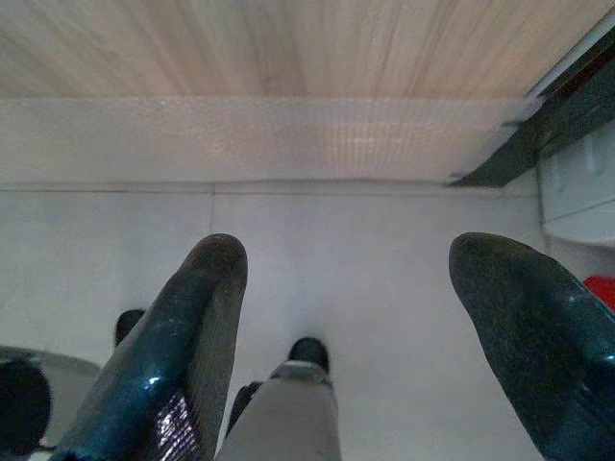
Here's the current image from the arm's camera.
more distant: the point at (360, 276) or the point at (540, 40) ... The point at (360, 276)
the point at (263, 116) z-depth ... 427mm
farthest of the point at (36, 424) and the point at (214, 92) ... The point at (214, 92)
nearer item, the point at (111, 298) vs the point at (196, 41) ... The point at (196, 41)
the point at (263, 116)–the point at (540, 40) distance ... 266mm
